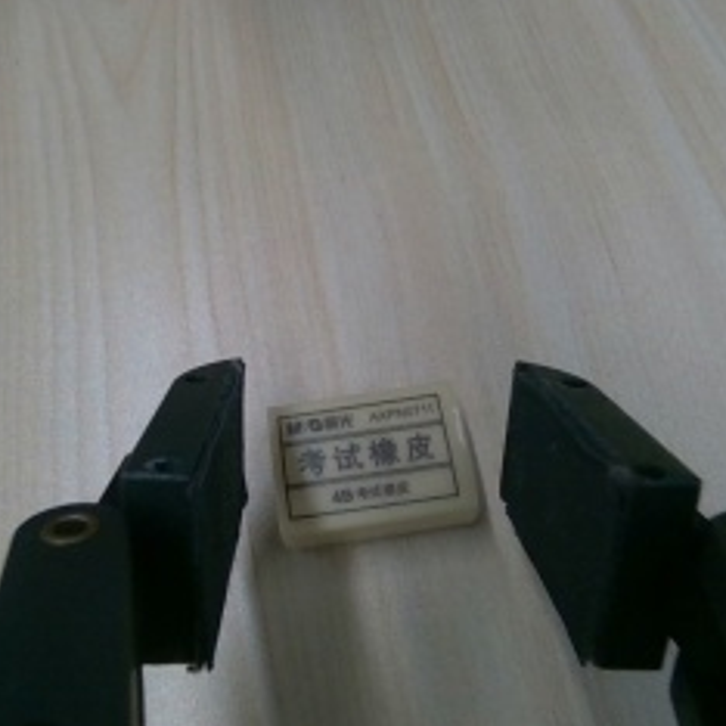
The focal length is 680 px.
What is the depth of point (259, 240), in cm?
14.2
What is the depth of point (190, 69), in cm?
16.2
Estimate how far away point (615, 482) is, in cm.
6.9
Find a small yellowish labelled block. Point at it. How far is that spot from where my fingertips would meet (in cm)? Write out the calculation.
Where the fingertips would meet: pixel (362, 414), depth ≈ 11.2 cm
Small yellowish labelled block: pixel (376, 479), depth ≈ 10.8 cm
Ahead = object depth − fingertip depth = 10.8 − 11.2 = -0.4 cm
Right of the fingertips ≈ 0.2 cm
Down from the fingertips ≈ 1.0 cm
Straight-line distance = √(ahead² + right² + down²) = √((-0.4)² + 0.2² + 1.0²) = 1.1 cm
